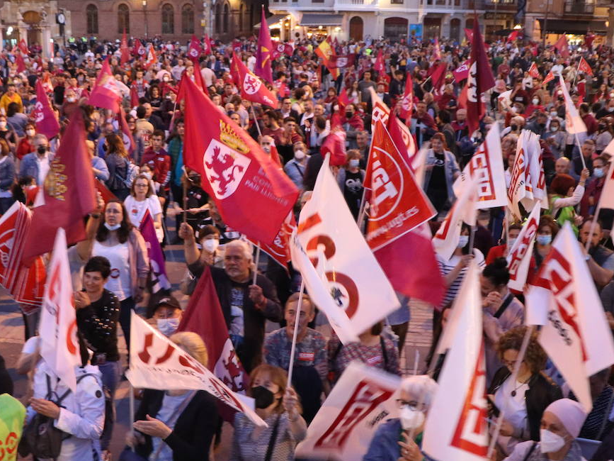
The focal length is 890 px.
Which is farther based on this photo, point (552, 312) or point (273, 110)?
point (273, 110)

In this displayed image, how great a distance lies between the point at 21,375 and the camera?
7441 mm

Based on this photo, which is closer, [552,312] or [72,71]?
[552,312]

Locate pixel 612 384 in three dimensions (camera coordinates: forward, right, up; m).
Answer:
(6.73, 2.28, -1.15)

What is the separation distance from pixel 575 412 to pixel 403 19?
202 feet

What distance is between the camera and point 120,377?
7187 millimetres

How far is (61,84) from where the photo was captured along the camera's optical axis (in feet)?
68.3

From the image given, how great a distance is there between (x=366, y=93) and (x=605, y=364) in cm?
1524

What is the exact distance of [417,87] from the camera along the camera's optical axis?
73.8 ft

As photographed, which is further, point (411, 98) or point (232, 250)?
point (411, 98)

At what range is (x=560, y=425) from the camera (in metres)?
4.09

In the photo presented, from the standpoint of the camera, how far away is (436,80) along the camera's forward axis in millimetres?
19054

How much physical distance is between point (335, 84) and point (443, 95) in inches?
301

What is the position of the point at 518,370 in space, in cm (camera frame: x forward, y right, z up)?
(469, 110, -73)

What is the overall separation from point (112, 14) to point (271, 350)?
61851 mm

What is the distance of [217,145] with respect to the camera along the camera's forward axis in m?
6.52

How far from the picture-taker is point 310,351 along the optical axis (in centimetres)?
550

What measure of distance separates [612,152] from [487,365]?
203 inches

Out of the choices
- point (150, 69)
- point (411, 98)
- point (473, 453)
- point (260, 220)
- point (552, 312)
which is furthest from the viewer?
point (150, 69)

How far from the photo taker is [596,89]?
22.0m

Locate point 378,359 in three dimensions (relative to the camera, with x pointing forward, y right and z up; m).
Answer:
(5.51, 0.44, -0.79)

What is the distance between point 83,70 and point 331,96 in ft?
29.2

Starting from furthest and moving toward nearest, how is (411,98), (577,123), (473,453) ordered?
(411,98) → (577,123) → (473,453)
